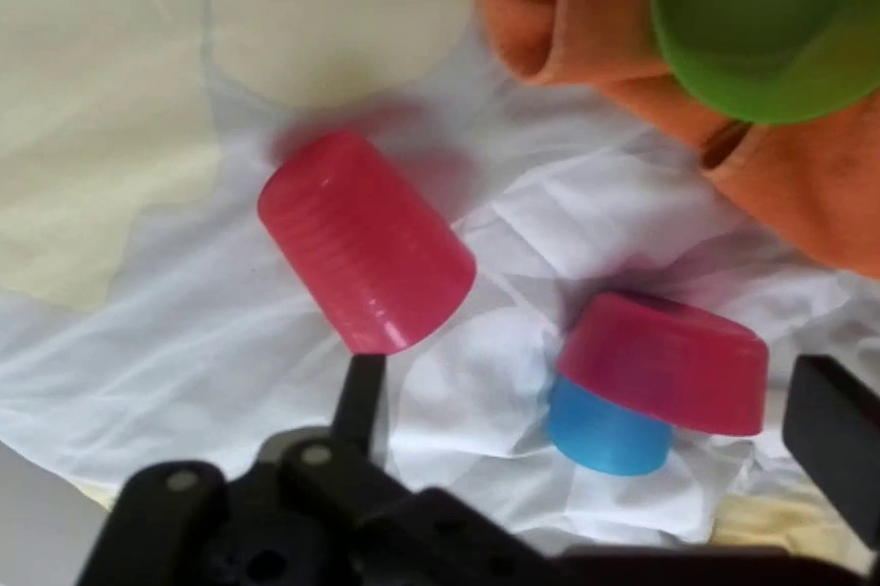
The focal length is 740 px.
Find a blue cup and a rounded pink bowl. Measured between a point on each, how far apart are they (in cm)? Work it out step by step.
Blue cup: at (606, 431), depth ≈ 40.3 cm
Rounded pink bowl: at (672, 365), depth ≈ 37.5 cm
Offset in the image plane ≈ 4.7 cm
Depth offset = 40.3 − 37.5 = 2.8 cm
Total distance = √(offset in the image plane² + depth offset²) = √(4.7² + 2.8²) = 5.5 cm
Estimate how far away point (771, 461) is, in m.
0.55
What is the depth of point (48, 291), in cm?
35.9
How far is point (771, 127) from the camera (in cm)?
35.4
